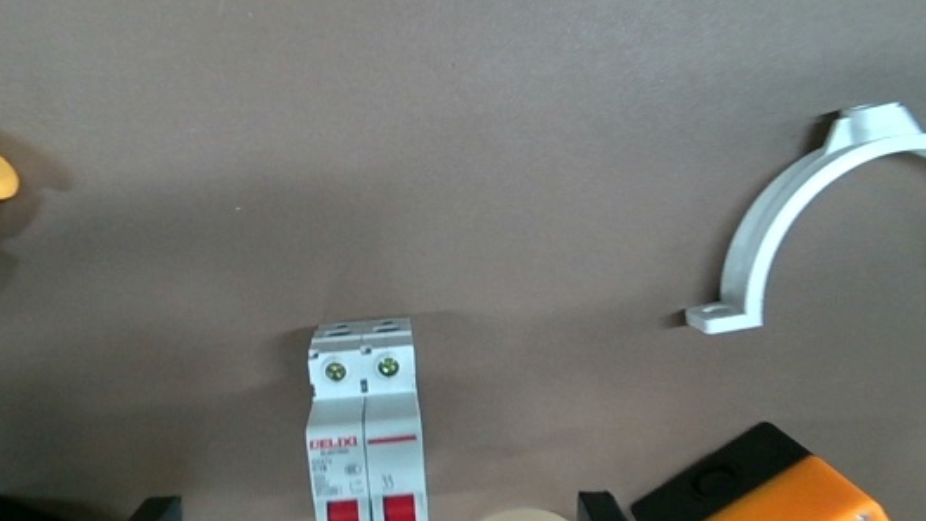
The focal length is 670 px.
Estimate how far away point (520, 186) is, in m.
0.255
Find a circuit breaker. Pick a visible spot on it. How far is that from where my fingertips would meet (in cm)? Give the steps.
Where the fingertips would meet: pixel (380, 506), depth ~ 16.4 cm
Circuit breaker: pixel (367, 433), depth ~ 20.4 cm
Forward = object depth - fingertip depth = 20.4 - 16.4 = 4.0 cm
Right of the fingertips ~ -0.7 cm
Down from the fingertips ~ -0.8 cm
Straight-line distance = sqrt(forward**2 + right**2 + down**2) = sqrt(4.0**2 + (-0.7)**2 + (-0.8)**2) = 4.1 cm
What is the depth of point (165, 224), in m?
0.251
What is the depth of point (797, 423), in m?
0.280
